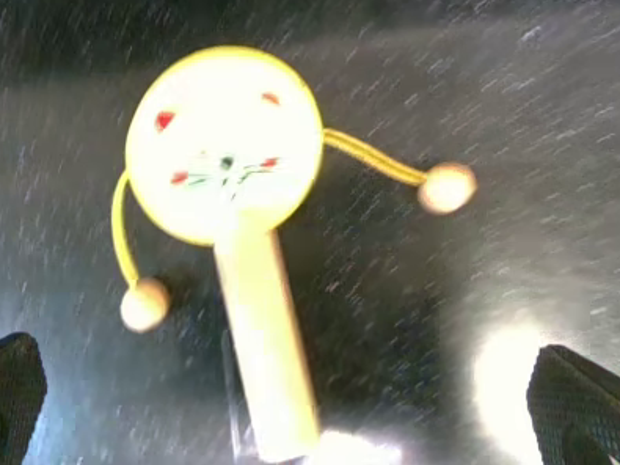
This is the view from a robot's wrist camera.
Tell me whether the rattle needs to go down or up in the image to reach the plain wooden handle.
down
in this photo, which way does the wooden bead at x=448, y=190 have to slide to end up at the plain wooden handle: right or left?
left
Pretend the robot grabs the wooden bead and brings it to the rattle. Does the gripper carry it left or right in the frame?
left
